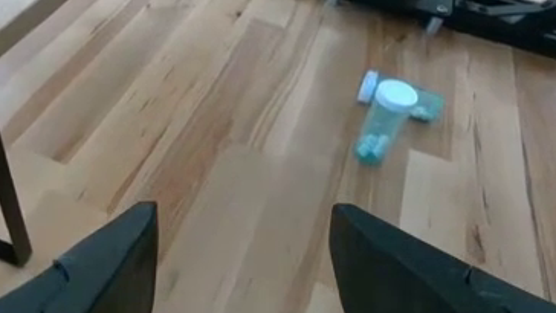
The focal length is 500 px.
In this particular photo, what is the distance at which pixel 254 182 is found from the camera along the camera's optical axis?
348mm

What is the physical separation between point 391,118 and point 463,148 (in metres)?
0.098

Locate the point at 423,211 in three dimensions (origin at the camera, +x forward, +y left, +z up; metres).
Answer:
(0.362, -0.099, -0.038)

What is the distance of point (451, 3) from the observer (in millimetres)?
527

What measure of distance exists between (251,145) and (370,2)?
0.805ft

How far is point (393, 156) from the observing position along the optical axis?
1.292ft

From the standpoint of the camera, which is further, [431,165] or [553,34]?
[553,34]

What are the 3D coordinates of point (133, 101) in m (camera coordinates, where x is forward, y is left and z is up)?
(0.378, 0.114, 0.043)

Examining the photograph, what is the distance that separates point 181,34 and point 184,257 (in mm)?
235

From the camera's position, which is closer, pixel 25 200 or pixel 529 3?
pixel 25 200

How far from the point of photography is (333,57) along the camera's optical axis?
0.470m

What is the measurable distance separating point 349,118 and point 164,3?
0.719ft

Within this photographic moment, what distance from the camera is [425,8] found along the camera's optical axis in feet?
1.697

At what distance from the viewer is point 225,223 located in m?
0.320

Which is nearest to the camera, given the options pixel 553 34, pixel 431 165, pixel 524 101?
pixel 431 165

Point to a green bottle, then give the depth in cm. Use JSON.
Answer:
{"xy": [387, 121], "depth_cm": 35.4}

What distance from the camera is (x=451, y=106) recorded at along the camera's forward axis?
1.487 ft

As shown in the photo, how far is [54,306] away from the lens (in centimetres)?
5.9
